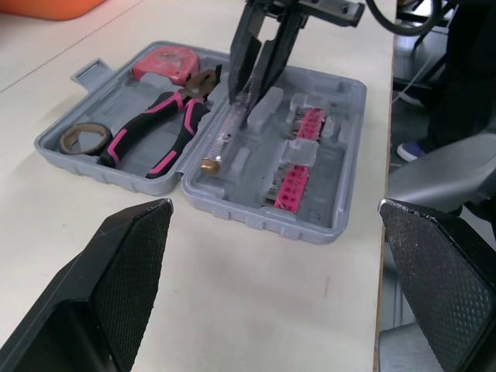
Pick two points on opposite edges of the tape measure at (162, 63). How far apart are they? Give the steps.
Real span ≈ 6.3 cm
Edges: (138, 60), (198, 68)
Span in pixels = √((198 − 138)² + (68 − 60)²) = 61 px
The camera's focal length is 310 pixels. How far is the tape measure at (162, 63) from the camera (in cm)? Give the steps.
Depth = focal length × real span ÷ span in pixels = 310 × 6.3 ÷ 61 = 32.0 cm
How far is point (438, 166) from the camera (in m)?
0.42
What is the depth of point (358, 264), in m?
0.20
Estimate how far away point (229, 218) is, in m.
0.21
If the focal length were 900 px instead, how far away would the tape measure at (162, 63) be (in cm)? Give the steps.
Depth = focal length × real span ÷ span in pixels = 900 × 6.3 ÷ 61 = 93.0 cm
